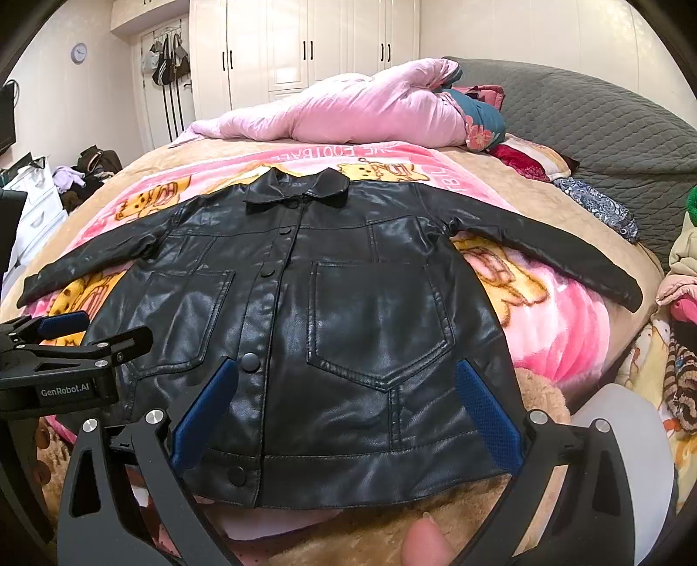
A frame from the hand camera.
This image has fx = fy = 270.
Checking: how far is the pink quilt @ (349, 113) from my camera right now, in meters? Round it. Around 0.81 meters
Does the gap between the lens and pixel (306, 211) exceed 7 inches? Yes
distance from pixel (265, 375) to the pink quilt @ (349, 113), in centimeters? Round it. Around 91 centimeters
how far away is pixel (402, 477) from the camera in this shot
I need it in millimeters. Around 152 millimeters
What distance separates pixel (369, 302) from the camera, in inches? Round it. Around 10 inches
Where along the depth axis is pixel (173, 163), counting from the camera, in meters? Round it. Around 0.89 meters
